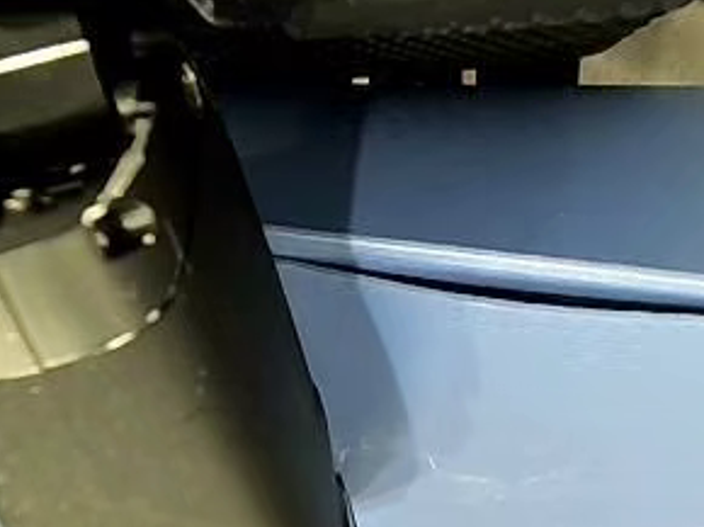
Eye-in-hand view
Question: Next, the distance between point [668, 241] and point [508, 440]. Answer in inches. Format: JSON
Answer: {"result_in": 1.3}

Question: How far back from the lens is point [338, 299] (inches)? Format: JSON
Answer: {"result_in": 3.3}

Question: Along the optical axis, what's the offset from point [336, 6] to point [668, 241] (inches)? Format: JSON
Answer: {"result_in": 1.2}

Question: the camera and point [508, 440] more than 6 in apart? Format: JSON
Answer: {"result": false}

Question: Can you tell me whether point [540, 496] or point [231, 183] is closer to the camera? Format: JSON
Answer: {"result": "point [231, 183]"}

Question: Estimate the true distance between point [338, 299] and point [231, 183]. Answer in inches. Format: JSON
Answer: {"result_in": 1.0}

